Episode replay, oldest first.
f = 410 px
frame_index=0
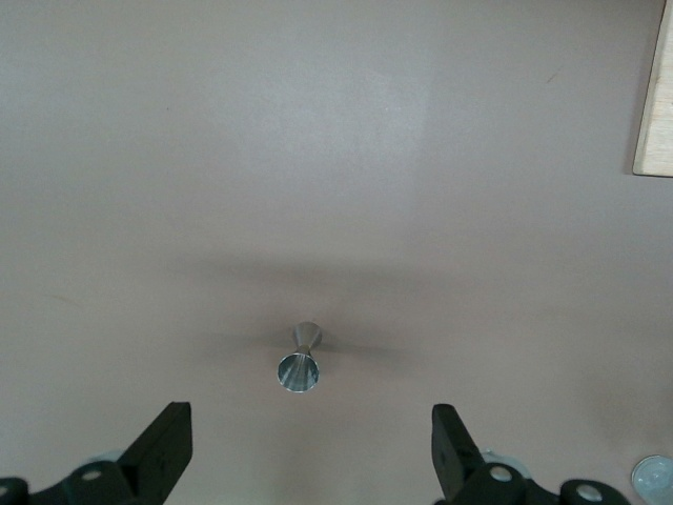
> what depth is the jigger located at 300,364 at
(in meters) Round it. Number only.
0.46
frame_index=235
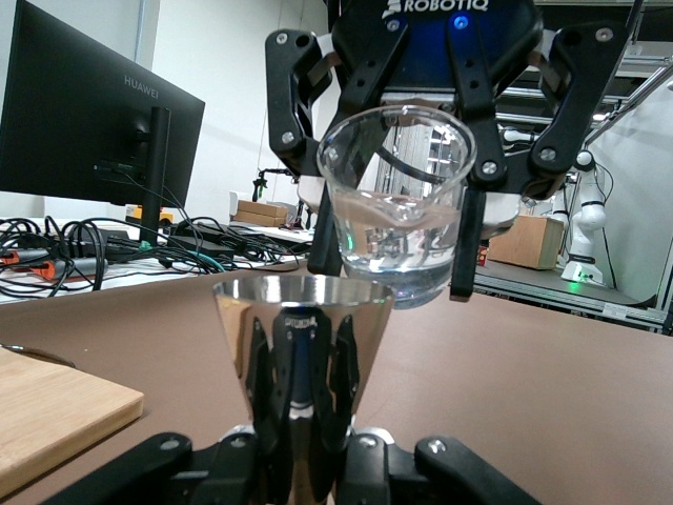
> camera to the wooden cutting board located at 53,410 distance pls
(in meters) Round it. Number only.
0.26
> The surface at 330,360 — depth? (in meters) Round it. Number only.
0.10
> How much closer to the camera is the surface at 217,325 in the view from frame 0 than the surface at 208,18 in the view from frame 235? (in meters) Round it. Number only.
2.60
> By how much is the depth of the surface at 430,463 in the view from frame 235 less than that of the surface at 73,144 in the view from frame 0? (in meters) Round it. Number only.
0.41
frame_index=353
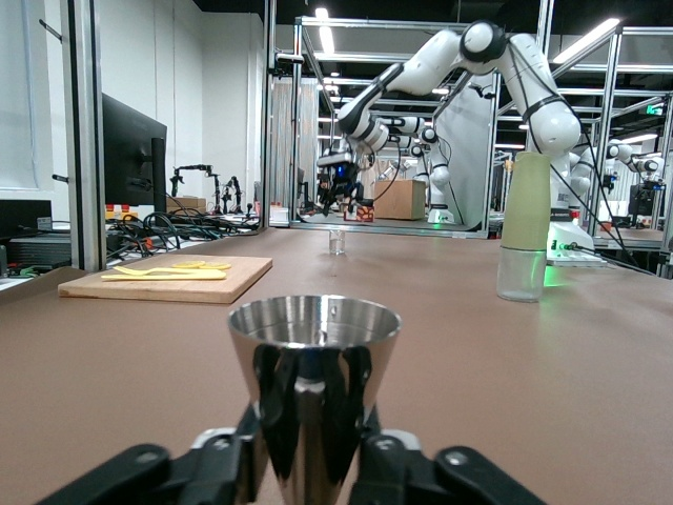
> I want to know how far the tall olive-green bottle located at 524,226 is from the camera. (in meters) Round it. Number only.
0.64
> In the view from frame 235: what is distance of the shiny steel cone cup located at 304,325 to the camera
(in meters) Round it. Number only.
0.10
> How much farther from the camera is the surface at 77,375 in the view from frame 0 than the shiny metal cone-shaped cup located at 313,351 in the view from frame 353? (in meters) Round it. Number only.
0.48
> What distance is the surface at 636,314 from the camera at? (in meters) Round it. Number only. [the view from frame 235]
1.58
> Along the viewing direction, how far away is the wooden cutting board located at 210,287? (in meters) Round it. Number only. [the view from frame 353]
0.57
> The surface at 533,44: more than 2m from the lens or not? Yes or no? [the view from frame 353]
no
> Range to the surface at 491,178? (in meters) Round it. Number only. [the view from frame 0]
0.53
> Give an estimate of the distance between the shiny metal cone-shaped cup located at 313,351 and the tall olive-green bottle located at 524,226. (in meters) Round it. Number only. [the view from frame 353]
0.62
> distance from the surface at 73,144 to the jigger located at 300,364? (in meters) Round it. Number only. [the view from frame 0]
0.40
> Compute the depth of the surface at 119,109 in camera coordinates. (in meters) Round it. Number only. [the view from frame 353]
1.23
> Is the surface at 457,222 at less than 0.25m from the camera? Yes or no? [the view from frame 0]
no
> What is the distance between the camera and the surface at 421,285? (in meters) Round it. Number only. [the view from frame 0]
0.56
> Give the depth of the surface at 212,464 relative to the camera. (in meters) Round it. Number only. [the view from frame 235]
0.11
